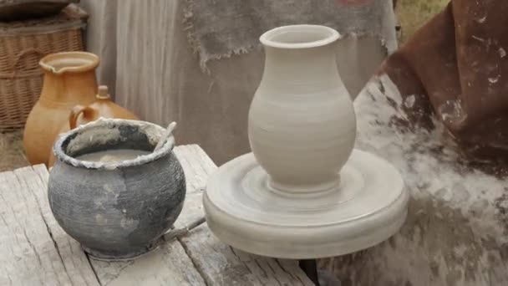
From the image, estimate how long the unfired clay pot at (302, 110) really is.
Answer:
0.20 m
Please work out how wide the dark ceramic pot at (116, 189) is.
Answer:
0.16 m
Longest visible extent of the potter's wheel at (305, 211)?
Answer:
0.24 m
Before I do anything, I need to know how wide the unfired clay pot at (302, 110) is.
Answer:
0.12 m
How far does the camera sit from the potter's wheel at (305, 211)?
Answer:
1.37 m
